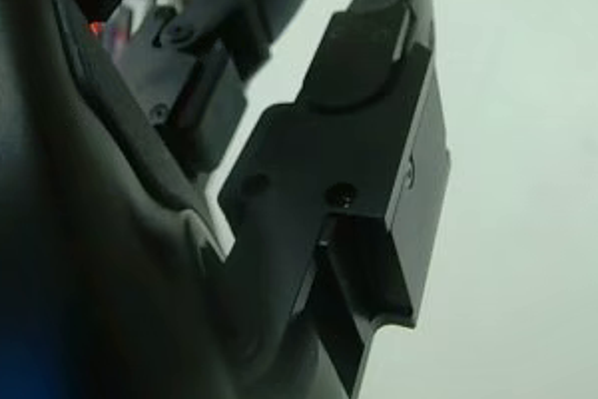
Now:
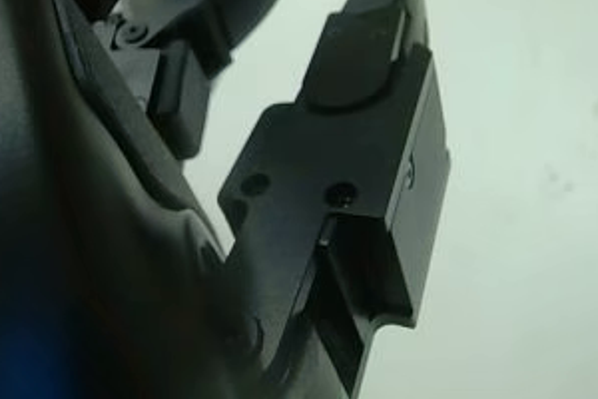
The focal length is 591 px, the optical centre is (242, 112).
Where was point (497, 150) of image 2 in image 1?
[580, 83]
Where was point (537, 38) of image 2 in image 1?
out of view
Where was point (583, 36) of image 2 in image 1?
out of view
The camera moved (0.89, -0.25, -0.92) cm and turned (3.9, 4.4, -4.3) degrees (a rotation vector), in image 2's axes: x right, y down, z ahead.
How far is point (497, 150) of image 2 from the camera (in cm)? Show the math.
Match in image 1: (580, 83)
Lens distortion: small
Corrected for the turn = (580, 83) rotated by (-3.9, -4.4, 4.3) degrees = (522, 146)
Shift in x = 522 - 497 = 25 px
Pixels from centre = 522 - 242 = 280 px
Depth = (focal length * move right - pixels from centre * move ahead) / shift = (591 * 0.89 - 280 * (-0.92)) / 25 = (525.99 - (-257.6)) / 25 = 783.59 / 25 = 31.3 cm
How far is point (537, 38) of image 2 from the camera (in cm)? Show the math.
Match in image 1: out of view, so can't triangulate
Depth ≈ 30.4 cm
